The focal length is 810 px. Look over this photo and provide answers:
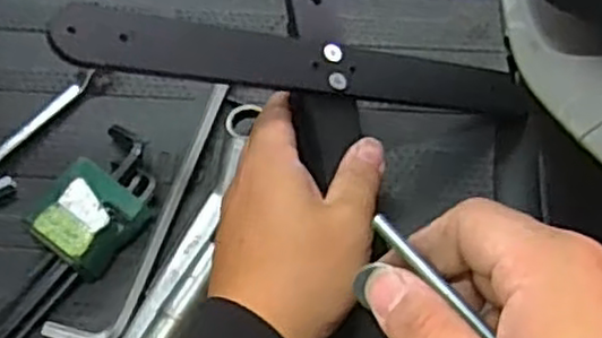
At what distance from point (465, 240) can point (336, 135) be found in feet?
0.559

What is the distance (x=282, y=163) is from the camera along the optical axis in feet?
1.280

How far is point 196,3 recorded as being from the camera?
1.889 feet

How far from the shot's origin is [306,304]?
1.164ft

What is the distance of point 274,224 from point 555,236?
152mm

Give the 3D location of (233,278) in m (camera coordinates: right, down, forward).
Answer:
(-0.030, 0.048, 0.358)

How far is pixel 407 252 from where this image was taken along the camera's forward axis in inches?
10.95

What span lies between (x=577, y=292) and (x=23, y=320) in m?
0.329

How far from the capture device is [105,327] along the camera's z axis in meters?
0.456

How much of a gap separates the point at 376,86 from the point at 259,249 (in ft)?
0.705

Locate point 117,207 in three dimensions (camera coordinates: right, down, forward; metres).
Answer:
(-0.105, 0.022, 0.466)

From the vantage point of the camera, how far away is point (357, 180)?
0.399 meters

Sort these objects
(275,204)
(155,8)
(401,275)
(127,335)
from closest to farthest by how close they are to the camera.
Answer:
1. (401,275)
2. (275,204)
3. (127,335)
4. (155,8)

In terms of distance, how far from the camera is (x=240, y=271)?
14.12 inches

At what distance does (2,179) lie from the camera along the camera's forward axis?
506mm

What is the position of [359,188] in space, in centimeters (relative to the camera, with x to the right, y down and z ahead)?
(2.8, 0.9, 39.2)

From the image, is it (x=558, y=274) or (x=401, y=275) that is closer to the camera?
(x=558, y=274)

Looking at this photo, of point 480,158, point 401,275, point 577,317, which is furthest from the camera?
point 480,158

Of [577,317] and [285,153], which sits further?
[285,153]

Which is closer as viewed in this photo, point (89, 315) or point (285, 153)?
point (285, 153)

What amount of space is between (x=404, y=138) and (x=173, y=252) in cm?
15.8

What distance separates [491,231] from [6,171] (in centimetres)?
35.2

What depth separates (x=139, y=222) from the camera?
48.0 cm
